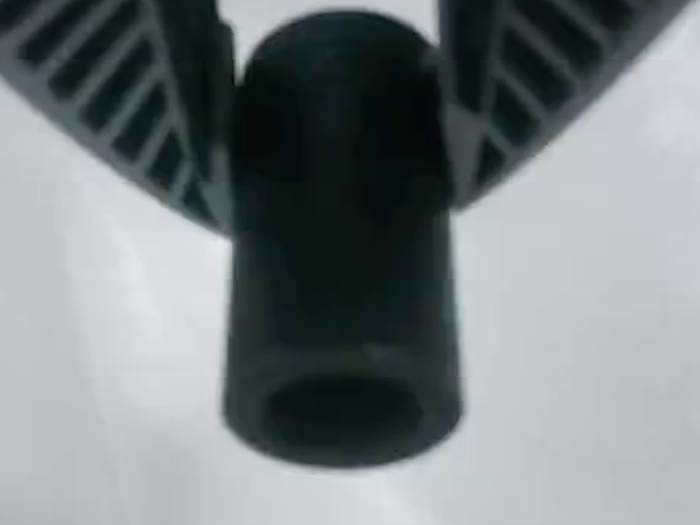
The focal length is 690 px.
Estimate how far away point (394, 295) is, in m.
0.105
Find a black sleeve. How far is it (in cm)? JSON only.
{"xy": [342, 328], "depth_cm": 10.2}
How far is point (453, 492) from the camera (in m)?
0.203
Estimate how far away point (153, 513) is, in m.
0.210
